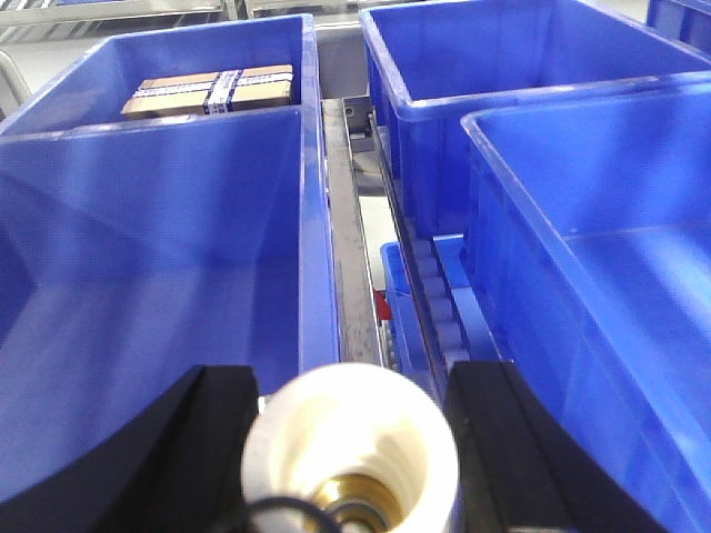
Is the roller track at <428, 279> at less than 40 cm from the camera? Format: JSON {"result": false}
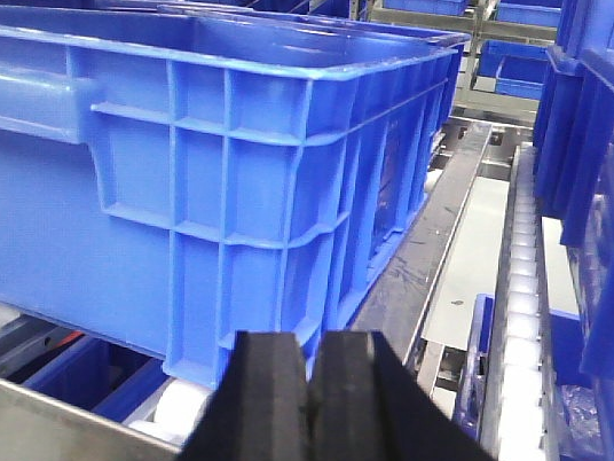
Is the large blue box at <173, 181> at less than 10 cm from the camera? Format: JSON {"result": false}
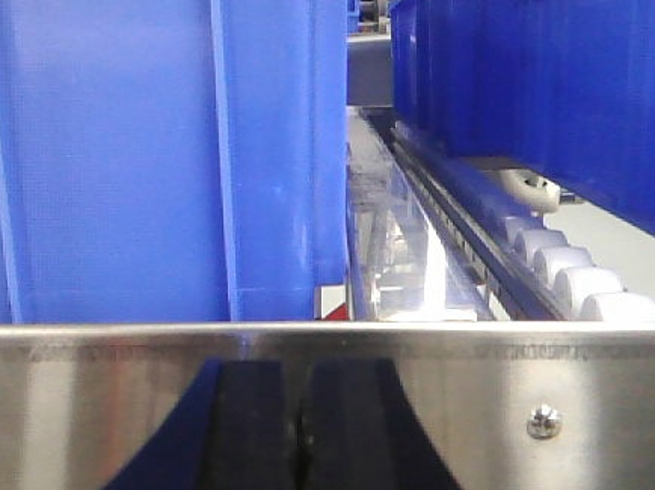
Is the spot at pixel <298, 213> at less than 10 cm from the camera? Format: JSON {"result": false}
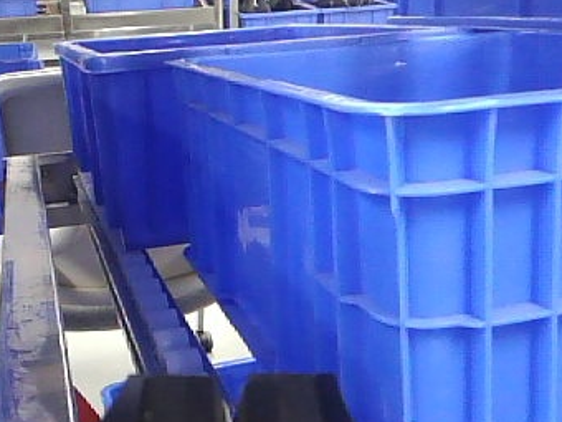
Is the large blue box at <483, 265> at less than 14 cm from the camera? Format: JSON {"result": false}
